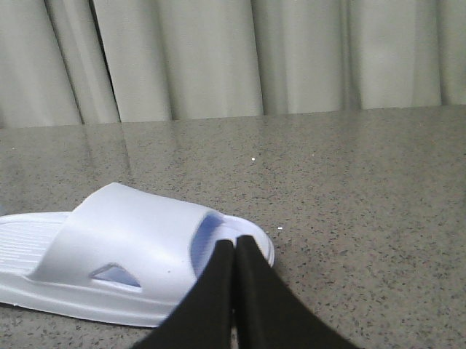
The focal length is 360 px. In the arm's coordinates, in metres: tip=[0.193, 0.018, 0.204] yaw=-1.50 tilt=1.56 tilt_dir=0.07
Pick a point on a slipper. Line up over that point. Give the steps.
Slipper: pixel (119, 259)
Where the gripper would land: below the picture
Error right in the picture: about -0.072 m
Error up in the picture: about 0.076 m
Picture right, in the arm's axes = (cos(yaw), sin(yaw)) = (cos(-1.50), sin(-1.50)) = (0.071, -0.997)
Picture up, in the arm's axes = (-sin(yaw), cos(yaw)) = (0.997, 0.071)
Move = error right * picture right + error up * picture up = -0.072 * (0.071, -0.997) + 0.076 * (0.997, 0.071) = (0.071, 0.077) m
Target = tip + move = (0.193, 0.018) + (0.071, 0.077) = (0.264, 0.095) m
Length of the move = sqrt(0.071^2 + 0.077^2) = 0.105 m
Lined up before the move (within 0.02 m)? 0.105 >= 0.02, so no
